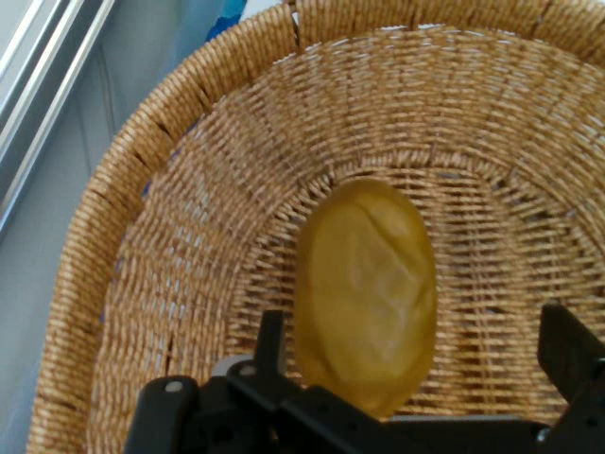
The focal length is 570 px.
How much greater is the camera distance to pixel column 29, row 234 than to pixel column 341, row 131 (centimeters)?

Pixel column 29, row 234 is farther by 14.6 cm.

Find how much deeper pixel column 542, row 145 is than pixel column 354, row 271 in this image. Give it in centimeters.

It's 5.9 cm deeper.

what is distance of pixel column 368, row 81 to the camera
Give it in centimeters.

The camera is 25.8 cm from pixel column 368, row 81.

Camera-wise, pixel column 341, row 208 or pixel column 377, row 139, which is closer?

Pixel column 341, row 208 is nearer.

